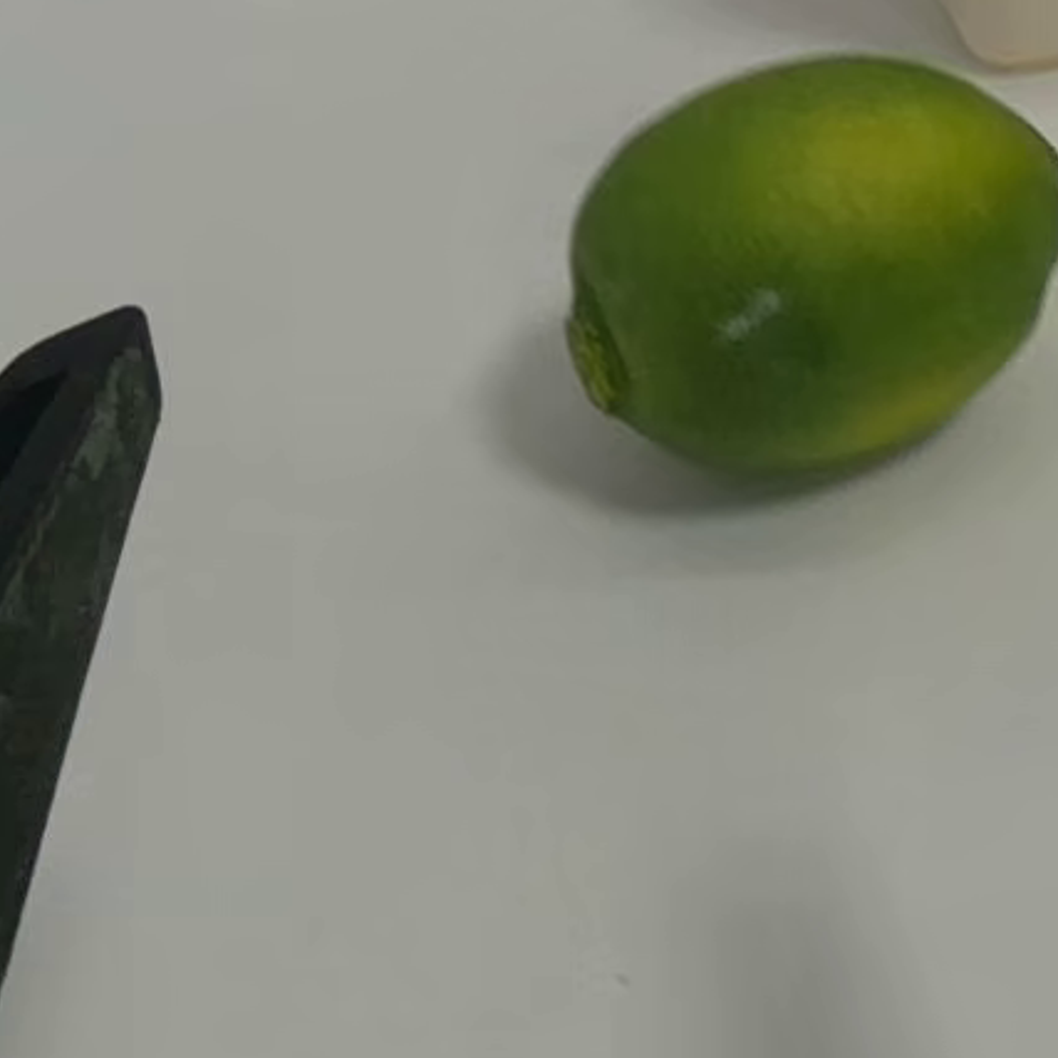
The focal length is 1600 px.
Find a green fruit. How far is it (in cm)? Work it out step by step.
Location: (823, 224)
Edges: (573, 266), (1054, 266)
Size in pixels = 1054 - 573 = 481 px
True size: about 8.1 cm
Depth = focal length * true size / size in pixels = 1600 * 8.1 / 481 = 26.9 cm
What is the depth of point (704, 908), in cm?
22.9
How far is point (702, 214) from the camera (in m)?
0.26
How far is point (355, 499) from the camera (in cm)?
30.2
